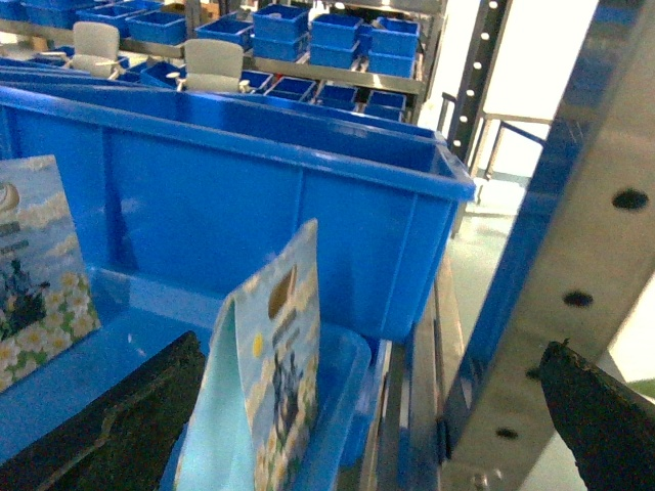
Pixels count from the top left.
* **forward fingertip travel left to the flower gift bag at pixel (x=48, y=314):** 176 millimetres.
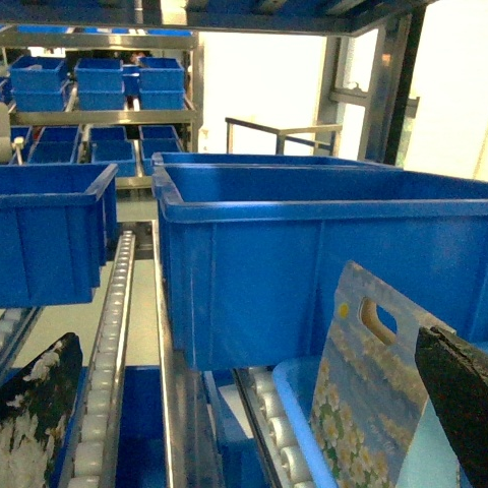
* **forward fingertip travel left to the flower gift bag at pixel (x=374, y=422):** 91 millimetres.
